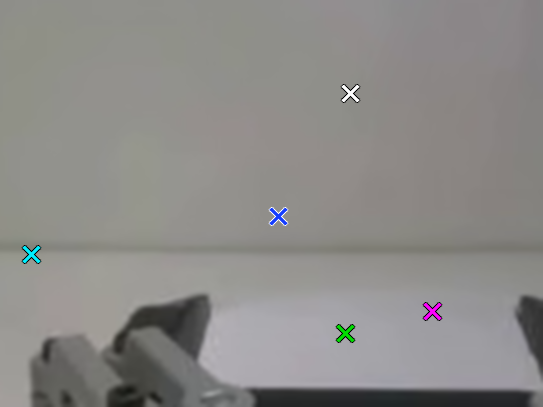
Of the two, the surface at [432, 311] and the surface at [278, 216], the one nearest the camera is the surface at [432, 311].
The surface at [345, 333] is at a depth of 0.46 m.
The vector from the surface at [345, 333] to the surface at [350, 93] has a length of 0.22 m.
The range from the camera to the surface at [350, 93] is 0.62 m.
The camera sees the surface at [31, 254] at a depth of 0.67 m.
